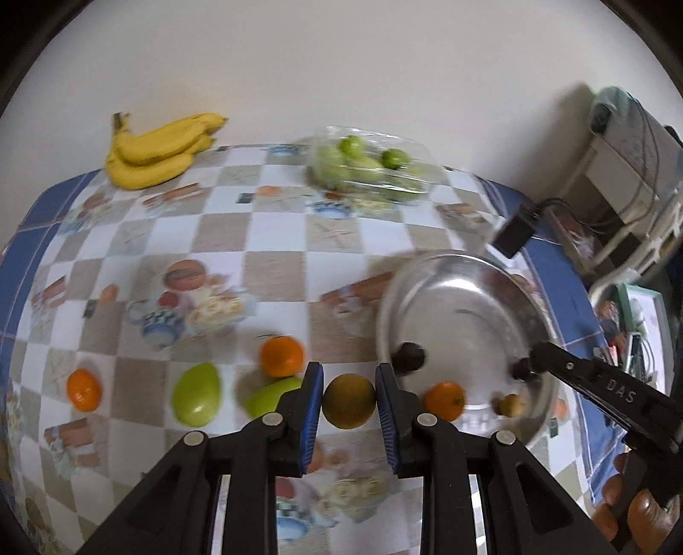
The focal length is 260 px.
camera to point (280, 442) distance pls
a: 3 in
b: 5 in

a

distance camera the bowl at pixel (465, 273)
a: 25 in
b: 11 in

b

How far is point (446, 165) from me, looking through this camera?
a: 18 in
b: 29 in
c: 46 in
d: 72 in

a

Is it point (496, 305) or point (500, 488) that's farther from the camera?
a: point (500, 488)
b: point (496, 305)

b

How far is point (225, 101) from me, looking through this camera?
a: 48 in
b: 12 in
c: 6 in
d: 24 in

b

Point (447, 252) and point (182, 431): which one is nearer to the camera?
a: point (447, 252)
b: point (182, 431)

b

